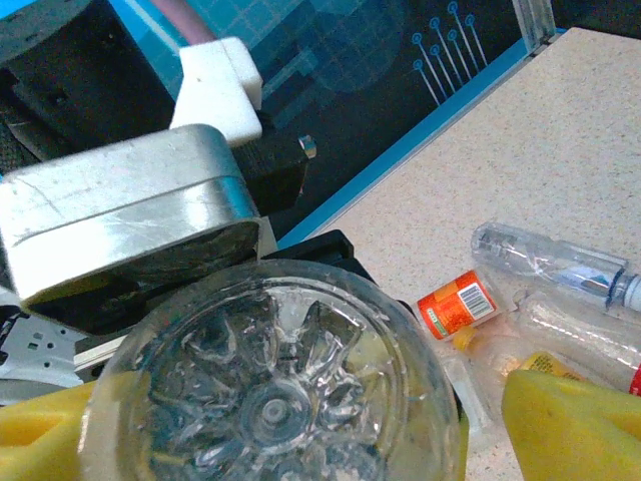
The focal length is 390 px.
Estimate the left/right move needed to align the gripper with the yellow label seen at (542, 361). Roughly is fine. 200 mm to the right
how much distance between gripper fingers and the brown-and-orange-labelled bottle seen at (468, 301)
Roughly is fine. about 374 mm
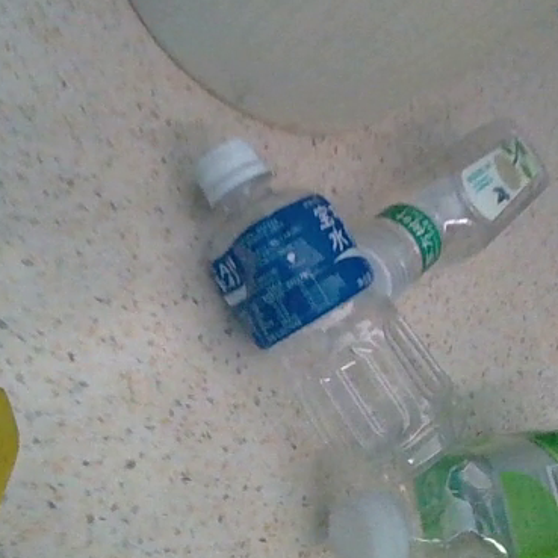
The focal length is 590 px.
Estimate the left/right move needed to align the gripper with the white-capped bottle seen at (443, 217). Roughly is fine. 73 mm to the right
